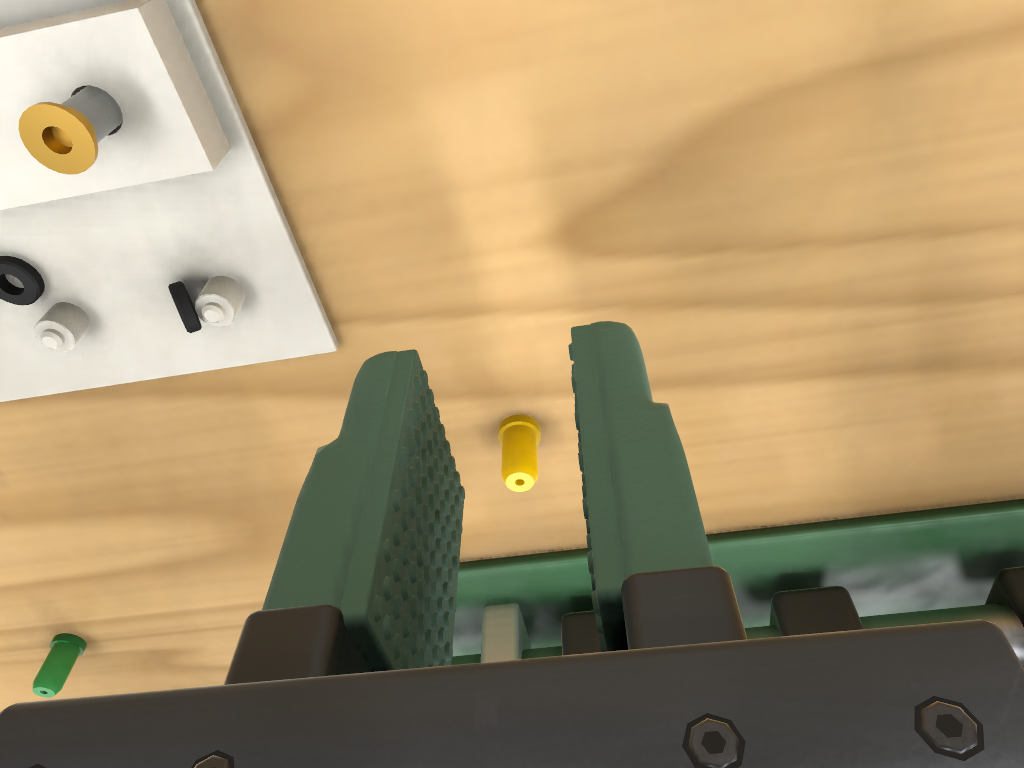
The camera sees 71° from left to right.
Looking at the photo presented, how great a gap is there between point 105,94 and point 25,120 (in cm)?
2.0

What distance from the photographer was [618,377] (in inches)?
4.10

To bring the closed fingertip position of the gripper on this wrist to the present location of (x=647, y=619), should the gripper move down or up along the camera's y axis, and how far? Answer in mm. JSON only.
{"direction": "down", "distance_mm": 17}

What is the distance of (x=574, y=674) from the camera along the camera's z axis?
0.209ft

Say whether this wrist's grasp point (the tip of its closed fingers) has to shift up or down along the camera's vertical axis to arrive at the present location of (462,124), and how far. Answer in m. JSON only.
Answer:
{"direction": "up", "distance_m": 0.073}

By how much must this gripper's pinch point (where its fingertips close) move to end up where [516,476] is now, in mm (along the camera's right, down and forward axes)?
(1, 23, 97)

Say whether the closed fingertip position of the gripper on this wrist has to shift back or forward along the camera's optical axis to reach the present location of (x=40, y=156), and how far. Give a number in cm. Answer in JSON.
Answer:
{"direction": "forward", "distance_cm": 2.0}

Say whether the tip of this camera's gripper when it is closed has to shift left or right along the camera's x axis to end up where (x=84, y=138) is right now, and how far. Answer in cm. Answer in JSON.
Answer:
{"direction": "left", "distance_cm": 8.9}

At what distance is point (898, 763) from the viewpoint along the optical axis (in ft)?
0.176

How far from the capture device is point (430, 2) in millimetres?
164

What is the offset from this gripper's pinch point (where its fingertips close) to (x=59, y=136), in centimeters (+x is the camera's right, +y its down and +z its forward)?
(-9.6, -5.9, 2.1)

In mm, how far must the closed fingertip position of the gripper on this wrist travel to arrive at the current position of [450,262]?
89

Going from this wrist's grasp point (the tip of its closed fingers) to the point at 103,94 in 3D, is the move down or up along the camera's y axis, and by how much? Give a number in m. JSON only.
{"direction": "up", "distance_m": 0.071}

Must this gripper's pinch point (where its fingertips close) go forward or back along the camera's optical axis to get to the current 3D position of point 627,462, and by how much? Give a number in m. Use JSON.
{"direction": "back", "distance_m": 0.041}

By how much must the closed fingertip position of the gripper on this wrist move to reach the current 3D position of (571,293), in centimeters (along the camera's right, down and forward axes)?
(1.8, -3.4, 8.3)

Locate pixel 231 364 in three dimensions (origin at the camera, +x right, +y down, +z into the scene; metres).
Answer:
(-0.089, -0.006, 0.227)

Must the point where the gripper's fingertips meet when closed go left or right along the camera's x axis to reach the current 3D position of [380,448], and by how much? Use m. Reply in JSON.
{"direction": "left", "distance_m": 0.019}

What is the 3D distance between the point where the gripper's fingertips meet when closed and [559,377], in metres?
0.105
